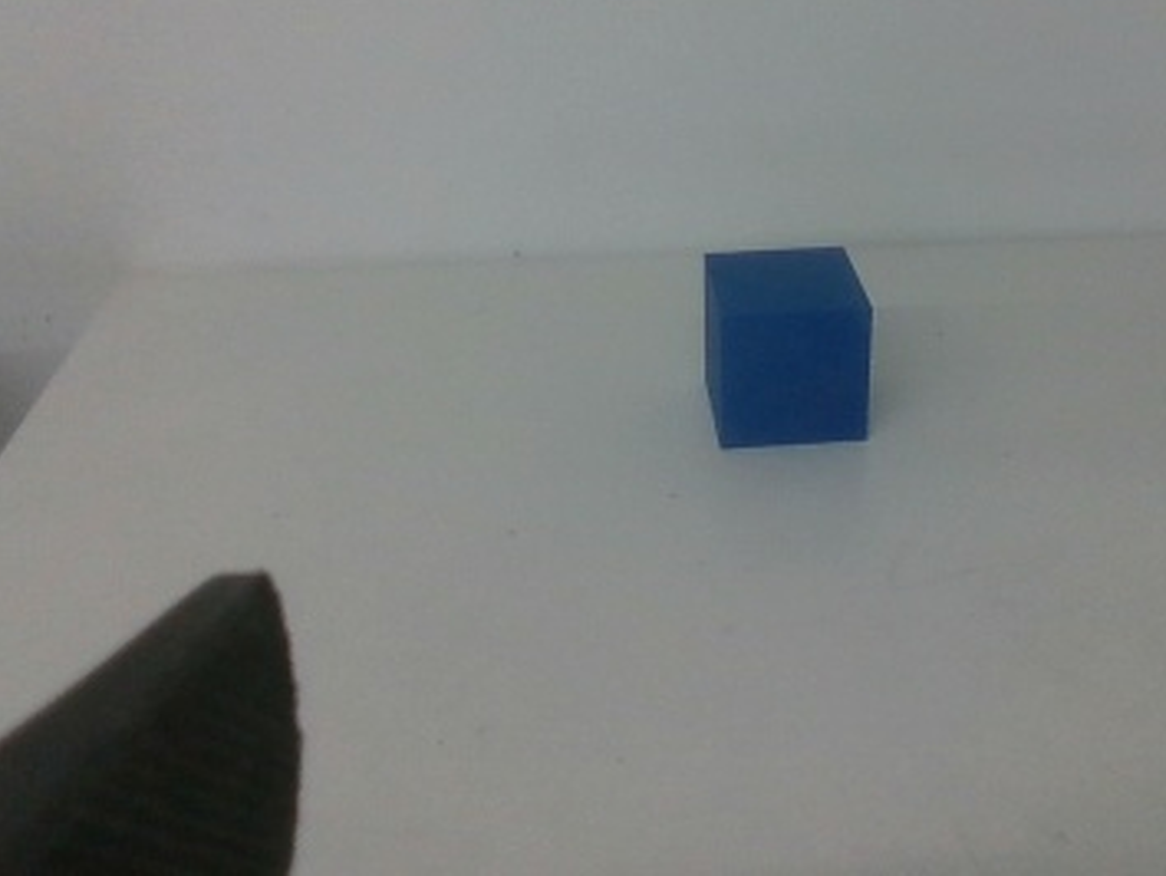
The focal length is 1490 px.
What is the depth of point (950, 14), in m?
0.623
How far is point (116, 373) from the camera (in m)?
0.573
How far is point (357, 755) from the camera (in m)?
0.378
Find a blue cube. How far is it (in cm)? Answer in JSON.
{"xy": [788, 311], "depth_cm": 48.2}
